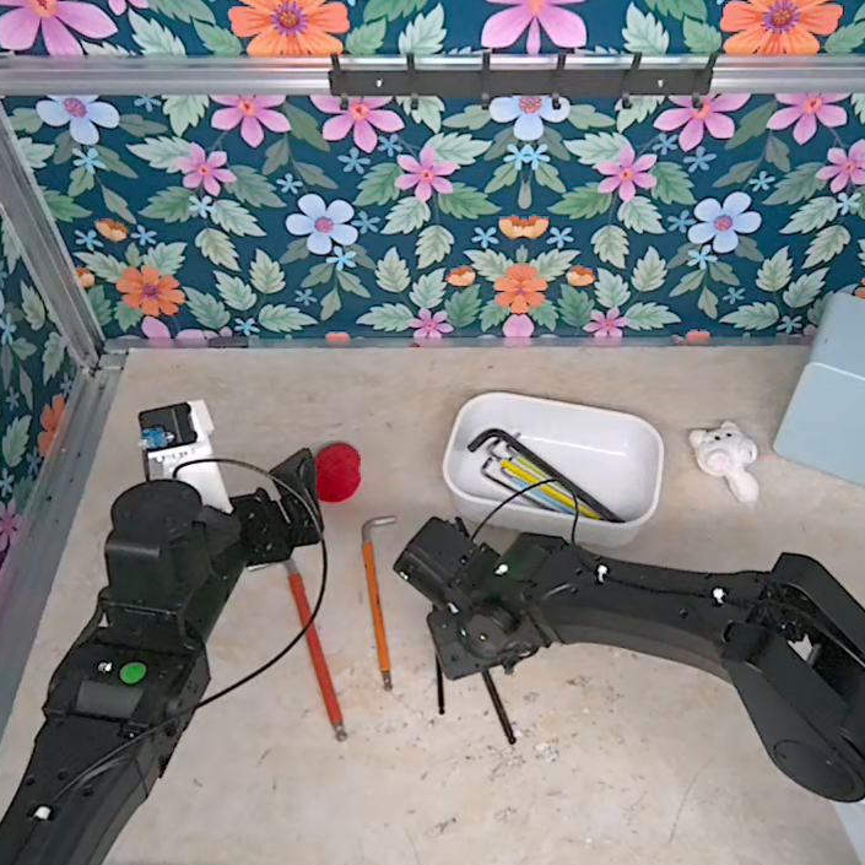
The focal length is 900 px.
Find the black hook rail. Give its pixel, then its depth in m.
(407, 80), 0.939 m
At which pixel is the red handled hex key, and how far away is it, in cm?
(313, 633), 95.4 cm
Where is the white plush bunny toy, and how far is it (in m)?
(724, 453), 1.063 m
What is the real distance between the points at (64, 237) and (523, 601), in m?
0.812
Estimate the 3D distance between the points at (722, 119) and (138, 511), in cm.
77.5
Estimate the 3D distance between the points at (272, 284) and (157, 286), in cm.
15.3
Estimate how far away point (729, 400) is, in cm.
117.7
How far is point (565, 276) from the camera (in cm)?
118.7
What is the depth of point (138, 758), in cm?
52.1
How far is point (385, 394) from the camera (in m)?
1.178
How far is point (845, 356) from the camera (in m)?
0.998
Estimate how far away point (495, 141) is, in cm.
103.3
